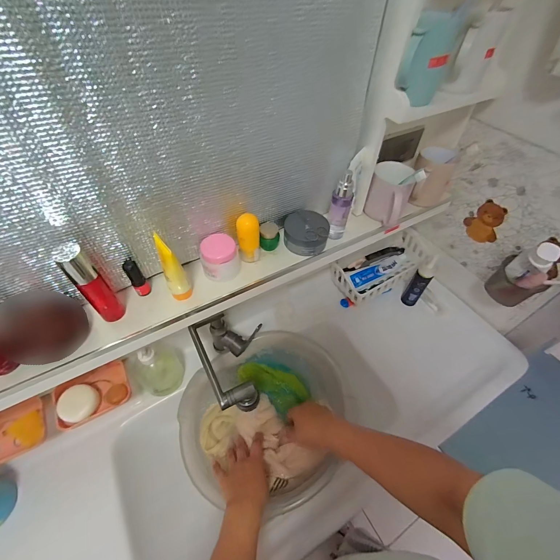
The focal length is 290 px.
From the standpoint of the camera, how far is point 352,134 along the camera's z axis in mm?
500

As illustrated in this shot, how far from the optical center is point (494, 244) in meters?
0.658

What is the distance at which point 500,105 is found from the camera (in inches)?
21.46

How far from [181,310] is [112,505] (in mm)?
383

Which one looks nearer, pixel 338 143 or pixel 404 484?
pixel 404 484

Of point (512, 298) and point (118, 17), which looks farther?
point (512, 298)

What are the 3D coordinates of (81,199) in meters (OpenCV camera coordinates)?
(-0.231, -0.094, 0.338)

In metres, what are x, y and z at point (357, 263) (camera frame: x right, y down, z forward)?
(0.215, -0.047, 0.805)

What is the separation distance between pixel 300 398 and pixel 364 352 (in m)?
0.205

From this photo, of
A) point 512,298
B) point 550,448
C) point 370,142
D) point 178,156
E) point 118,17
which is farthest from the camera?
point 550,448

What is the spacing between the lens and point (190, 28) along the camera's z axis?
28.9 cm

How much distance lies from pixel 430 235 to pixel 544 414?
1.784ft

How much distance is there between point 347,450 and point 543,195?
0.577 metres

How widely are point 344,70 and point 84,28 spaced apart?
1.122 feet

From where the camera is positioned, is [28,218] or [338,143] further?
[338,143]

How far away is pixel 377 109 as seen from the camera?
0.455 meters

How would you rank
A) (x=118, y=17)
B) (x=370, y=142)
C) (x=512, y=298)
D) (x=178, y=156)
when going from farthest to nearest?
(x=512, y=298) → (x=370, y=142) → (x=178, y=156) → (x=118, y=17)

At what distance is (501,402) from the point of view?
842 millimetres

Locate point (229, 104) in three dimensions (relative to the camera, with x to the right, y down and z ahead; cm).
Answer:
(-6.2, -21.6, 35.7)

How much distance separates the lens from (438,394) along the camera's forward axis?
658mm

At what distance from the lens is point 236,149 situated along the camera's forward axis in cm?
39.5

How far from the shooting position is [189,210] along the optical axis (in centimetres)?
42.3
